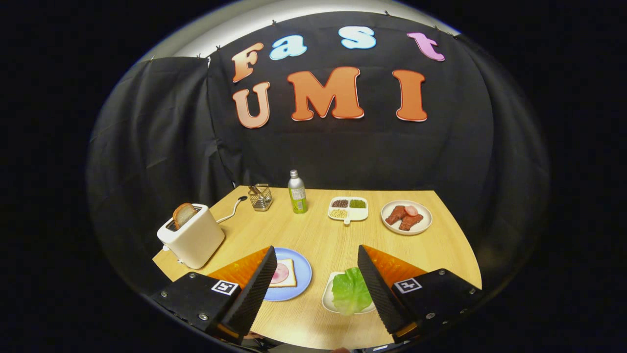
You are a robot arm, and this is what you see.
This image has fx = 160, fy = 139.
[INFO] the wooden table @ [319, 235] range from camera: 0.509 m
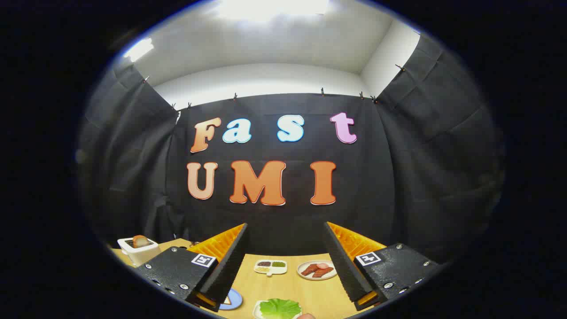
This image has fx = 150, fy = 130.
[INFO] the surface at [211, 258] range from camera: 0.063 m
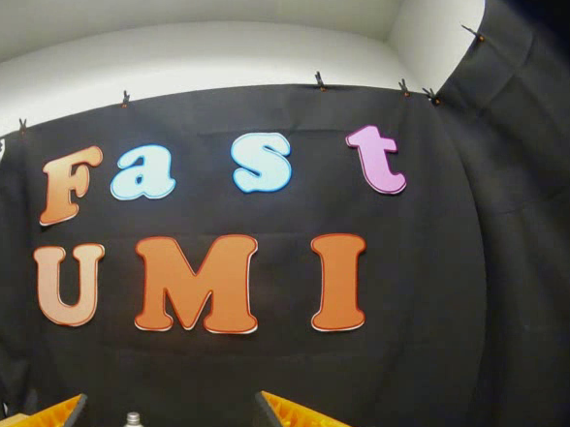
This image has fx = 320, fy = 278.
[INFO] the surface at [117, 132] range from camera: 1.120 m
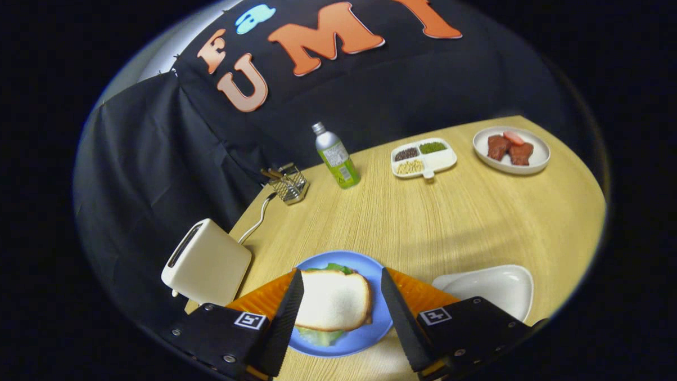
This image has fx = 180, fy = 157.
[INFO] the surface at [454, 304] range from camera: 0.062 m
